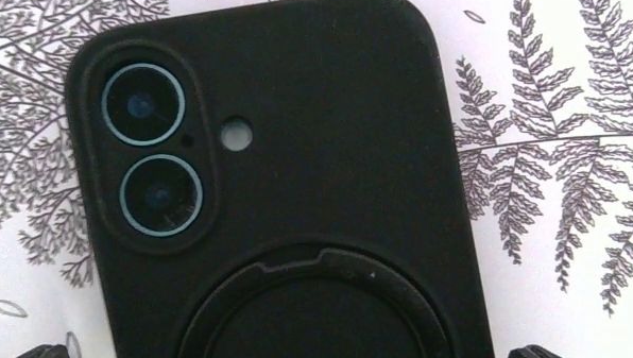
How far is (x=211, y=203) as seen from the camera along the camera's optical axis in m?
0.088

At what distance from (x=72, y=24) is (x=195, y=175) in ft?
0.150

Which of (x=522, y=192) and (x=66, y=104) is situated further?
(x=522, y=192)

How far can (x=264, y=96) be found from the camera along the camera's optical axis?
9.0 centimetres

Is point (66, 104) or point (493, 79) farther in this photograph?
point (493, 79)

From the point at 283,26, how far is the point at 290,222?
0.038m

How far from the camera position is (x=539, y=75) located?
110mm

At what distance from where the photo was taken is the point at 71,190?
0.096 m

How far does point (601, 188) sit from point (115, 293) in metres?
0.110

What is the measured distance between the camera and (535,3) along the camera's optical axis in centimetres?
11.0

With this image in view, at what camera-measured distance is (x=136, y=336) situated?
0.086 meters

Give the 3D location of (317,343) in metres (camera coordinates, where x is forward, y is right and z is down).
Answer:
(0.090, 0.000, 0.033)

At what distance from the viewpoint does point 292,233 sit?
0.090 meters

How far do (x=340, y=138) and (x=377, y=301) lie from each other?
0.109 ft

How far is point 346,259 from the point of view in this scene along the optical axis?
0.299 feet

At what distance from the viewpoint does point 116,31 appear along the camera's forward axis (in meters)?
0.087

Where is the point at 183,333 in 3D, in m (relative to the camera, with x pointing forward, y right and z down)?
(0.087, -0.026, 0.030)

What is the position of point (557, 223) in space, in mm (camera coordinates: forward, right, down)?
(109, 55, 10)

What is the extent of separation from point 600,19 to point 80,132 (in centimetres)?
11.7

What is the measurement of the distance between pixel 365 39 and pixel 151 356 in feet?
0.248
